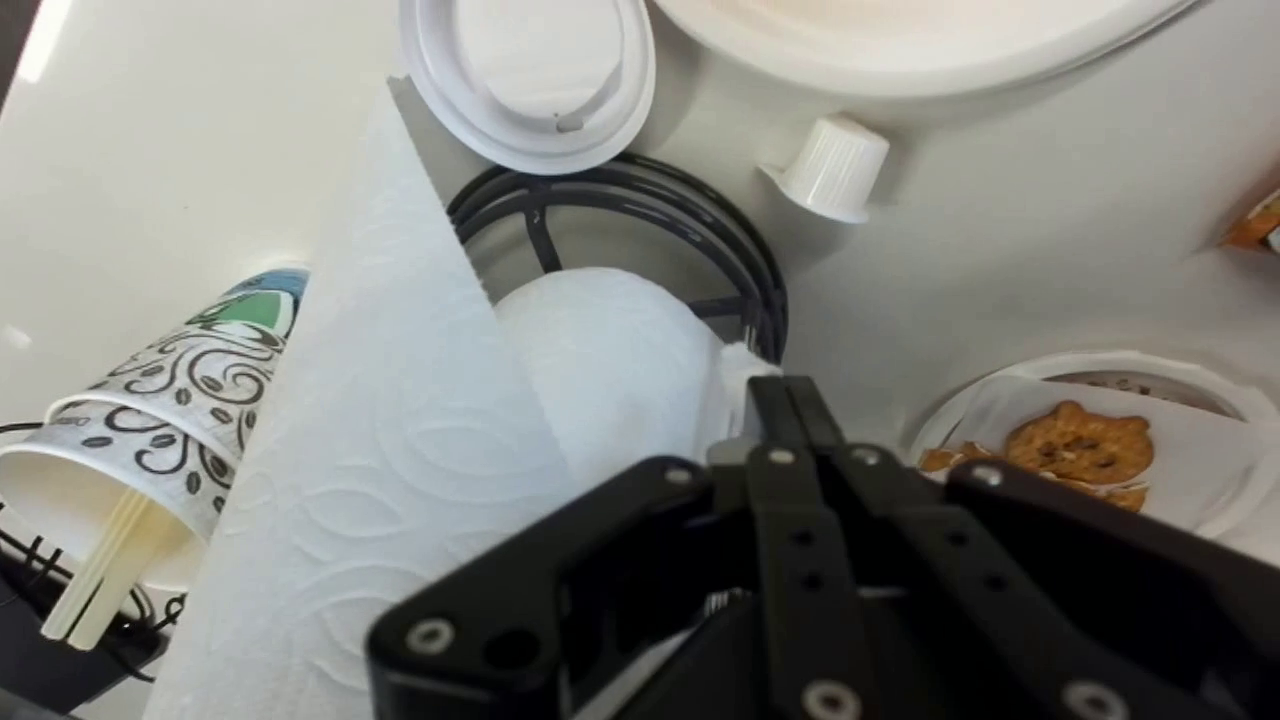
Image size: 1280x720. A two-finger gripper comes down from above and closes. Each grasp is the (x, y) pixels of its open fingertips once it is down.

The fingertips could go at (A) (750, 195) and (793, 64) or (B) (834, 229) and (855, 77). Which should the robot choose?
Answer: B

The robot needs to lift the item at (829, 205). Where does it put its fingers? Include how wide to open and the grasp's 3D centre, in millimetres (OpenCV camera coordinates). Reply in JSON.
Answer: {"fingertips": [[809, 226], [853, 67]], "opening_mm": 61, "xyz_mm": [67, -76, 267]}

